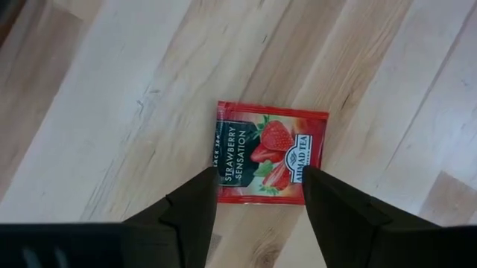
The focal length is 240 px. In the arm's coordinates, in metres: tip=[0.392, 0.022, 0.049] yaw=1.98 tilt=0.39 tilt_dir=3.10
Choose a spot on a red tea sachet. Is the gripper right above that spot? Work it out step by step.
Red tea sachet: pixel (270, 152)
Where the gripper would land: (242, 165)
Error right in the image: about 0.018 m
Error up in the image: about 0.009 m
Image right, in the arm's axes = (cos(yaw), sin(yaw)) = (cos(1.98), sin(1.98)) = (-0.398, 0.917)
Image up, in the arm's axes = (-sin(yaw), cos(yaw)) = (-0.917, -0.398)
Move = error right * image right + error up * image up = 0.018 * (-0.398, 0.917) + 0.009 * (-0.917, -0.398) = (-0.015, 0.013) m
Target = tip + move = (0.392, 0.022) + (-0.015, 0.013) = (0.377, 0.035) m
Distance to move = sqrt((-0.015)^2 + 0.013^2) = 0.01985 m
Lined up (within 0.02 m)? 0.01985 < 0.02, so yes
